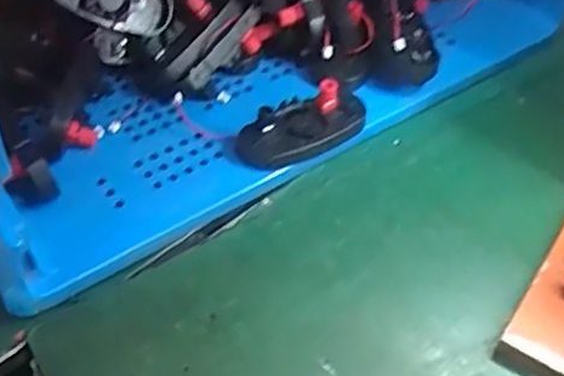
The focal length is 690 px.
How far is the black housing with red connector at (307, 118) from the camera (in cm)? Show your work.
Endpoints: (237, 157), (359, 98)
Actual span ≈ 11.2 cm
Span in pixels = √((359 - 237)² + (157 - 98)²) = 136 px
Distance from the camera = focal length × actual span / span in pixels = 690 × 11.2 / 136 = 56.8 cm
